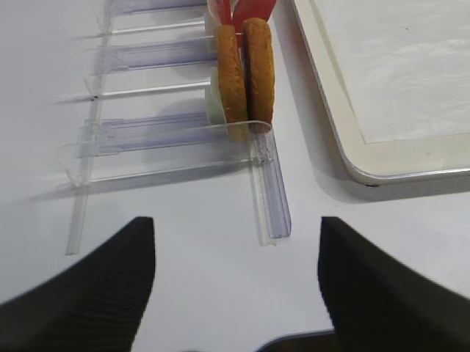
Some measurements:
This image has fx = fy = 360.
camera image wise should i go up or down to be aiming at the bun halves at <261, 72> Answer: Up
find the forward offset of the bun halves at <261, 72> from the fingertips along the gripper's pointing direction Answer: 16.8 cm
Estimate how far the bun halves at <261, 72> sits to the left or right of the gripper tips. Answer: Right 1.9 cm
